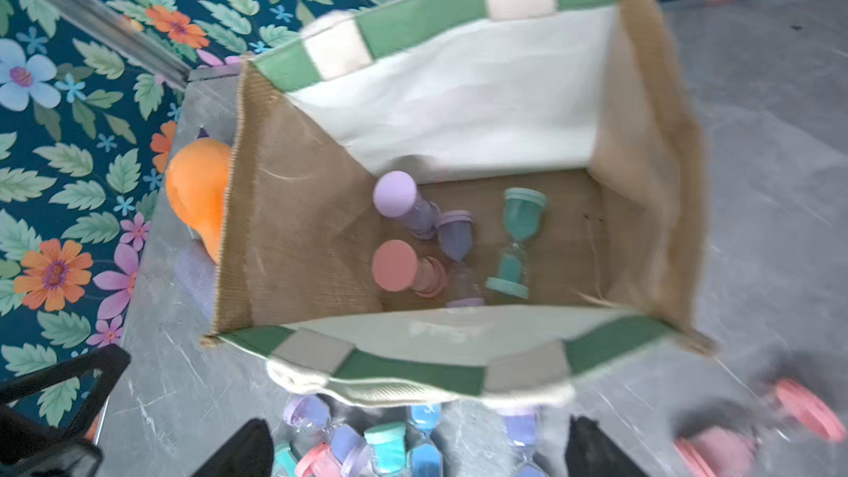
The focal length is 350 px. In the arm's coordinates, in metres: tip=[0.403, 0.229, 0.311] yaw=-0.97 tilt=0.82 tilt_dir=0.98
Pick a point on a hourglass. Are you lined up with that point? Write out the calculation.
Hourglass: at (524, 201)
Where the gripper would land if lowered vertically: (471, 406)
Error right in the image ≈ 0.025 m
Error up in the image ≈ 0.159 m
Image right, in the arm's axes = (cos(yaw), sin(yaw)) = (cos(-0.97), sin(-0.97)) = (0.565, -0.825)
Image up, in the arm's axes = (-sin(yaw), cos(yaw)) = (0.825, 0.565)
Move = error right * image right + error up * image up = 0.025 * (0.565, -0.825) + 0.159 * (0.825, 0.565) = (0.145, 0.069) m
Target = tip + move = (0.403, 0.229) + (0.145, 0.069) = (0.548, 0.298) m
Length of the move = sqrt(0.145^2 + 0.069^2) = 0.161 m
Lined up (within 0.02 m)? 0.161 >= 0.02, so no
